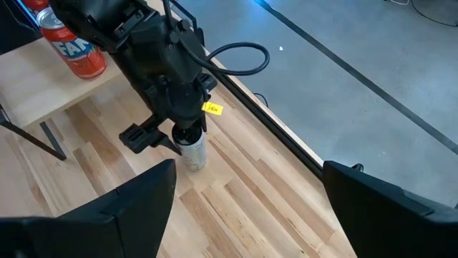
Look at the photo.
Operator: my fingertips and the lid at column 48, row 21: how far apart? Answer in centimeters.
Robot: ~44.1 cm
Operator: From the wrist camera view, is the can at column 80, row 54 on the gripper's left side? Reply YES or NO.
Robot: YES
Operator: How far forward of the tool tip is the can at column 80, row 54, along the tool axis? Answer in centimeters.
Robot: ~33.6 cm
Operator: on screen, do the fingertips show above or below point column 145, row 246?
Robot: above
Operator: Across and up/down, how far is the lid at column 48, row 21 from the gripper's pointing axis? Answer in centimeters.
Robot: left by 30.6 cm, up by 8.7 cm
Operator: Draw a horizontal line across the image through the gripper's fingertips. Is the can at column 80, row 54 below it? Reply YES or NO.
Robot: NO
